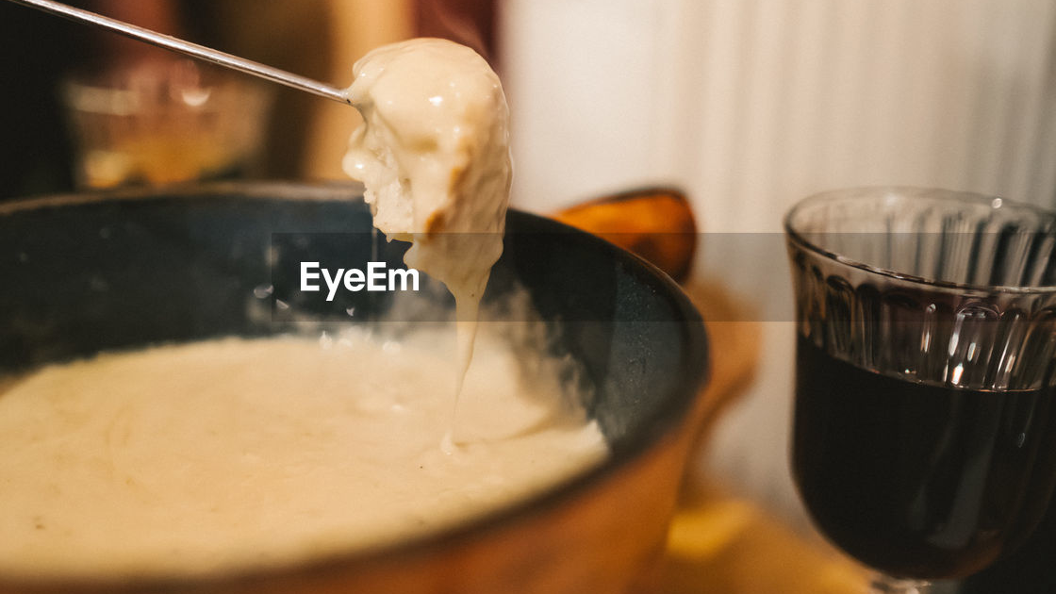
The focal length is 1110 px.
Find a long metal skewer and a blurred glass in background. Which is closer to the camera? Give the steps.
Long metal skewer: at (120, 28), depth ≈ 27.0 cm
Blurred glass in background: at (164, 123), depth ≈ 48.2 cm
Comparison: 27.0 < 48.2
Closer: long metal skewer
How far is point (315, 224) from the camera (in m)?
0.331
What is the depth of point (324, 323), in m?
0.361
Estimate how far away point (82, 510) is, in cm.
27.6
